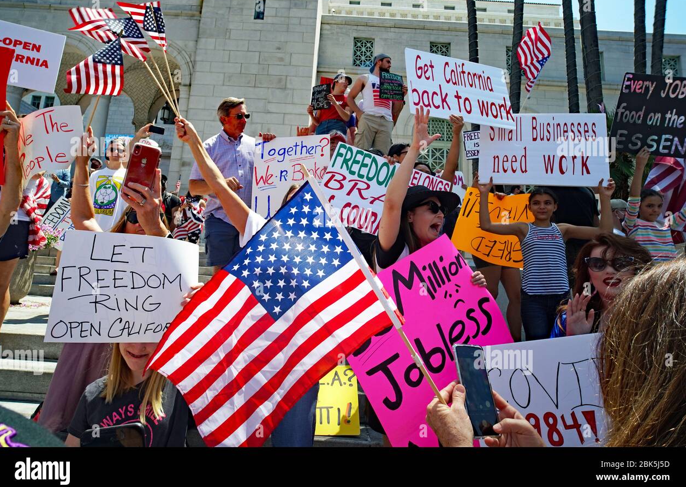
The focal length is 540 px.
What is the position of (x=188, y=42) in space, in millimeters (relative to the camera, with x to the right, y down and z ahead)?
(-4565, -5928, 16093)

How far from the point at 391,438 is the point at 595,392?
108 cm

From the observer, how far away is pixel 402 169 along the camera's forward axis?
3298mm

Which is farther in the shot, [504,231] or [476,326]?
[504,231]

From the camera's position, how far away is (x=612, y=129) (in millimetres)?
5689

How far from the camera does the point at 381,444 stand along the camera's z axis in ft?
11.7

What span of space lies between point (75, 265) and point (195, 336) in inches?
32.2

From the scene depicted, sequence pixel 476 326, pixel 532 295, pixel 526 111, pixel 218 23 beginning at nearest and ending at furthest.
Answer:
pixel 476 326 < pixel 532 295 < pixel 218 23 < pixel 526 111

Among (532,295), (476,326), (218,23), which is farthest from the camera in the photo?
(218,23)

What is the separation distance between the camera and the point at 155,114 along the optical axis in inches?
1054

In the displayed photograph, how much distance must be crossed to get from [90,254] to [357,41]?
17.5m

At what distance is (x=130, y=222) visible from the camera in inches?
126

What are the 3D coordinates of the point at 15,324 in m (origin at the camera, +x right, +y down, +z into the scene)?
(-3.08, 0.76, 5.11)

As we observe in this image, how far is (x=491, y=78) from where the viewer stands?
19.4 feet

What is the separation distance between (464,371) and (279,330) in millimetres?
812

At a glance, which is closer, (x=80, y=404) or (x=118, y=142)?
(x=80, y=404)

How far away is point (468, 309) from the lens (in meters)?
3.35

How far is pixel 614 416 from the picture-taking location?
1262mm

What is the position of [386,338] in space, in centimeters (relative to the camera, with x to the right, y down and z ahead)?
(23, 51, 295)

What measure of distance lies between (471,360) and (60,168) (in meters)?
3.90

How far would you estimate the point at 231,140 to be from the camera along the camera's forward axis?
526 cm

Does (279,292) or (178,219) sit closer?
(279,292)

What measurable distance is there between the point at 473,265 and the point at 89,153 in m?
5.34
